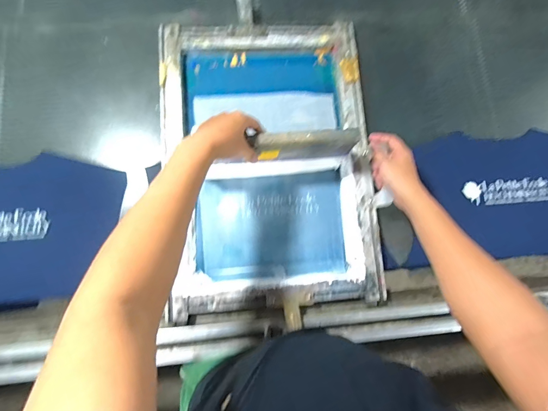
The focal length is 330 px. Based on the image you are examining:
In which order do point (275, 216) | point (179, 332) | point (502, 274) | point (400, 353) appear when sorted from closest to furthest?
point (502, 274)
point (179, 332)
point (275, 216)
point (400, 353)

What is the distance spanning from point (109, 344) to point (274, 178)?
461mm

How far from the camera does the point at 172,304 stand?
0.576 m

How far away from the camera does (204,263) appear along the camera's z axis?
61.4cm

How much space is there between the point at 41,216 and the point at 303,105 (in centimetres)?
55.0

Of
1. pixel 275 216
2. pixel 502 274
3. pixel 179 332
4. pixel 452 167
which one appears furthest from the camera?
pixel 452 167

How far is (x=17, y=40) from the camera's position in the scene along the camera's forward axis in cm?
66.1

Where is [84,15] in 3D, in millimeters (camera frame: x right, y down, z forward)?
(-392, -393, 676)

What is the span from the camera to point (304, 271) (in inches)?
24.61

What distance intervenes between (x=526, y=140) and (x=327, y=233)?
1.629 feet

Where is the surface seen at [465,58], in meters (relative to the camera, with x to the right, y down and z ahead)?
(0.433, -0.332, 0.741)

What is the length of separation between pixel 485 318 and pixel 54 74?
0.829 m

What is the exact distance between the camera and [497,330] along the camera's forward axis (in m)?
0.353

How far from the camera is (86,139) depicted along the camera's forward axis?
633mm

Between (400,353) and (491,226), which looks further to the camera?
(400,353)

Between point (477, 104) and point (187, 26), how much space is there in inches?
25.53

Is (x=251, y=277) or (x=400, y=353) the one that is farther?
(x=400, y=353)

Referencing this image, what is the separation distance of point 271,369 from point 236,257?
0.943ft

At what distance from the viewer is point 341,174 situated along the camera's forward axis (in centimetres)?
66.1

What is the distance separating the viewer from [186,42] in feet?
2.149

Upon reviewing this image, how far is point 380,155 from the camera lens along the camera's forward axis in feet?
1.918

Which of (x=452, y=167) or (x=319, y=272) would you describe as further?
(x=452, y=167)

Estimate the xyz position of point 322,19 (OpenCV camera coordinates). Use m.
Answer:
(0.108, -0.412, 0.725)
